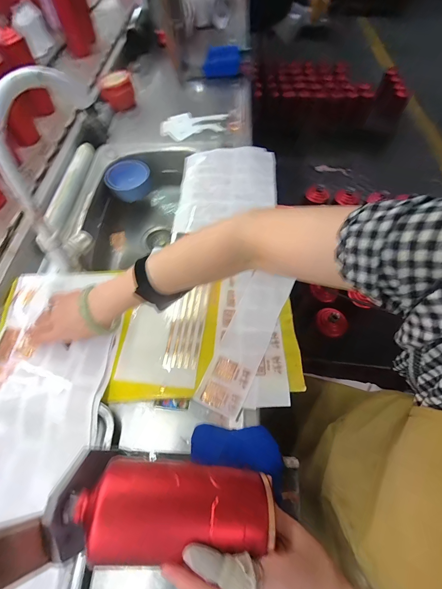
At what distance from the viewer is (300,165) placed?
5.583 ft

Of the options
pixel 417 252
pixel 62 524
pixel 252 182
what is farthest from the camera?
pixel 252 182

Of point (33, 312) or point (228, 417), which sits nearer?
point (228, 417)

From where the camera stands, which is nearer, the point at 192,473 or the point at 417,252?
the point at 417,252

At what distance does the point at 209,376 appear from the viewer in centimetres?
41.5

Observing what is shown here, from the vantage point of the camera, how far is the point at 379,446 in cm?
34.7

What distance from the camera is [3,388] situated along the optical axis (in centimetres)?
41.6

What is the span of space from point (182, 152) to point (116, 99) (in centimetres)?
33.1

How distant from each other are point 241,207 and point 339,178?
135.9cm

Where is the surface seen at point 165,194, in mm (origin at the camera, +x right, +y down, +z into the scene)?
(-158, -285, 777)

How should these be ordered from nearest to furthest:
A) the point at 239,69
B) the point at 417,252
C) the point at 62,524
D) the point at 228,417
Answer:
the point at 417,252
the point at 62,524
the point at 228,417
the point at 239,69

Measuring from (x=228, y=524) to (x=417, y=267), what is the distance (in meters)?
0.27

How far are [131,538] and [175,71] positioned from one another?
1278 millimetres

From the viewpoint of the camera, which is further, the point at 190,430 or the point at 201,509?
the point at 190,430

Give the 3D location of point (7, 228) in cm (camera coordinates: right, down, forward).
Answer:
(-45.9, -14.2, 58.2)

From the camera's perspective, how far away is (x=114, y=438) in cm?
37.6

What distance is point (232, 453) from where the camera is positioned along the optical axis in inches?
12.54

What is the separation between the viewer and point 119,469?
26.0cm

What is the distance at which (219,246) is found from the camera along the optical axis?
0.29 metres

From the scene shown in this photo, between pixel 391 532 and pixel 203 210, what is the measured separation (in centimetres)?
57.6

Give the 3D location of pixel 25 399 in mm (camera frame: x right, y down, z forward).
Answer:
(-300, 162, 406)

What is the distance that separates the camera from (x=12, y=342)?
456 millimetres

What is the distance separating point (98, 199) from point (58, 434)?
579mm
